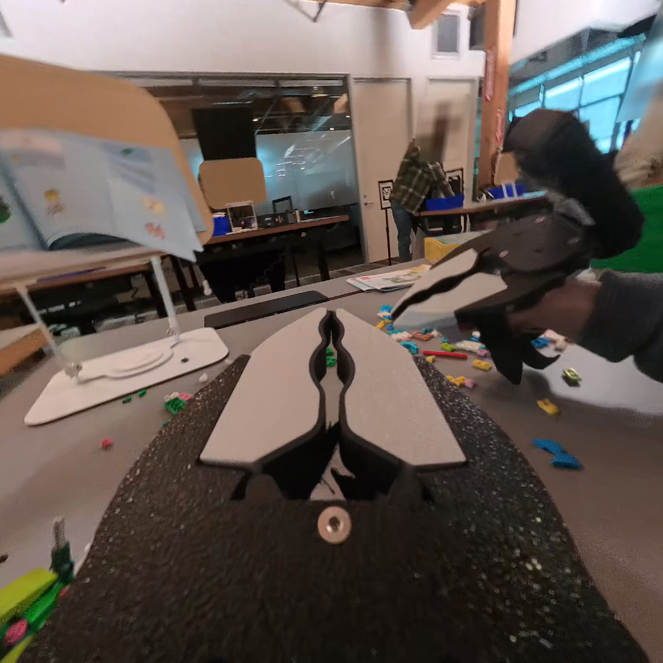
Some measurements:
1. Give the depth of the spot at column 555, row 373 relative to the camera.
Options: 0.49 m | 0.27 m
0.27 m
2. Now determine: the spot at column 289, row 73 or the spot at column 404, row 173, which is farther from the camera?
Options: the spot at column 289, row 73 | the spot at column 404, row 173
the spot at column 289, row 73
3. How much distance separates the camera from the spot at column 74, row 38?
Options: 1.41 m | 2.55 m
2.55 m
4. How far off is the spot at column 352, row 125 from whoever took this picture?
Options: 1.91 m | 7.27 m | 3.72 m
3.72 m
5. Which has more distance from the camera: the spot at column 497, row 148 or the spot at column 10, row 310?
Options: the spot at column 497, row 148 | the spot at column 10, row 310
the spot at column 497, row 148
